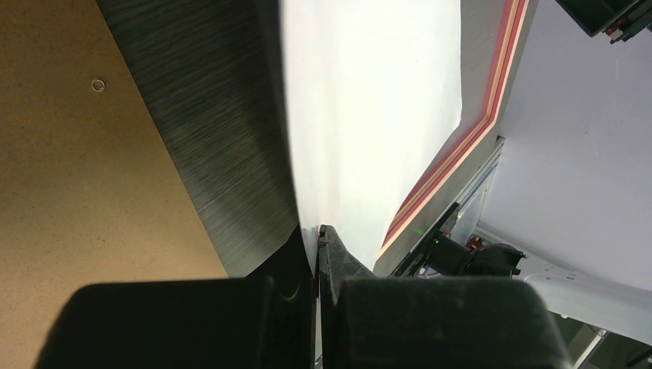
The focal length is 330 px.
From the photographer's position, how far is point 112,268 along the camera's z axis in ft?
0.526

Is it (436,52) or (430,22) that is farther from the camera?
(436,52)

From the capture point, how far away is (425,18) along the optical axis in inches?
10.79

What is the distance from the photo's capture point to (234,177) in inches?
7.78

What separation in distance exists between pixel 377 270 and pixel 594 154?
18.96 inches

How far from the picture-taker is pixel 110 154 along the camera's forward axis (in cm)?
13.8

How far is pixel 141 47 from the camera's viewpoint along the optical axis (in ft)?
0.432

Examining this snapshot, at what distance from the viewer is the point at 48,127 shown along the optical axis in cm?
11.8

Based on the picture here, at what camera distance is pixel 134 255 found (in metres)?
0.166

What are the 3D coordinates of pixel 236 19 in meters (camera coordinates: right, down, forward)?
(-0.043, -0.079, 0.157)

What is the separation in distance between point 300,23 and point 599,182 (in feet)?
2.321

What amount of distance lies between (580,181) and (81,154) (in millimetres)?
801

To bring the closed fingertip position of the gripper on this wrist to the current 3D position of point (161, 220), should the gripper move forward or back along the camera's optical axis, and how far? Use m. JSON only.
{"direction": "forward", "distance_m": 0.020}

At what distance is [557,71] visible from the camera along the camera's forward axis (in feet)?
1.849

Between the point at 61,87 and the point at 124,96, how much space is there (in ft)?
0.068

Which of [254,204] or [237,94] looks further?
[254,204]

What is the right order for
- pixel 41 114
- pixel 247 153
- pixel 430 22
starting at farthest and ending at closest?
pixel 430 22
pixel 247 153
pixel 41 114

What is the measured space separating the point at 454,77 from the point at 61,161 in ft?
1.199

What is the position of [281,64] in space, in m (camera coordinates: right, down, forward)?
(-0.025, -0.067, 0.185)

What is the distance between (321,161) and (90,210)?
0.466 feet

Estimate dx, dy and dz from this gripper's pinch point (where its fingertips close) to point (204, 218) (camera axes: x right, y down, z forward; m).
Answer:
(-0.068, 0.001, 0.045)

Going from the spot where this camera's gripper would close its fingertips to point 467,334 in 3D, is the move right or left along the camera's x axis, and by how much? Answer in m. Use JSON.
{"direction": "right", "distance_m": 0.017}

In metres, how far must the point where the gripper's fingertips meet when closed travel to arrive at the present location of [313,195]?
0.100

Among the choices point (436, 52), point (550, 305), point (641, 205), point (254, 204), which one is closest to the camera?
point (254, 204)

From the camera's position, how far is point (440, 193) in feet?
1.725

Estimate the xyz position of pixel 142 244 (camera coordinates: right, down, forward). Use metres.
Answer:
(-0.093, 0.030, 0.167)
